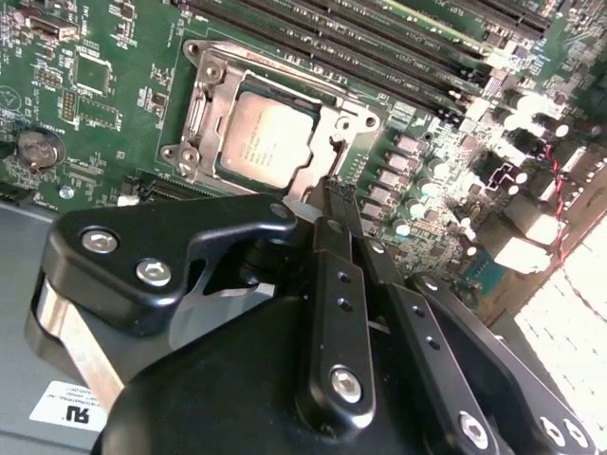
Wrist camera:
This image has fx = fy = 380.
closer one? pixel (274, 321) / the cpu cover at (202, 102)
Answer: pixel (274, 321)
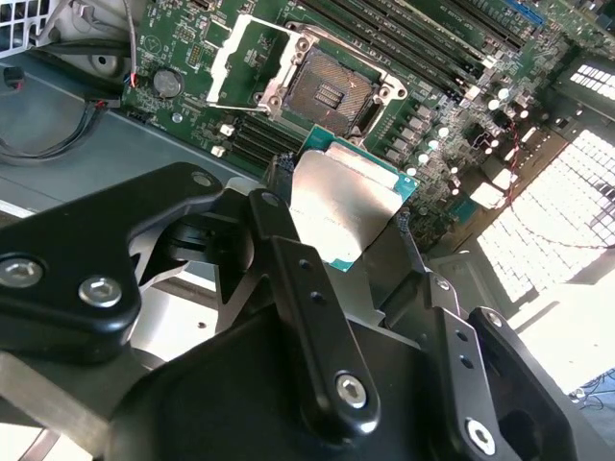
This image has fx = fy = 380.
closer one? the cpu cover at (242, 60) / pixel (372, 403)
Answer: pixel (372, 403)
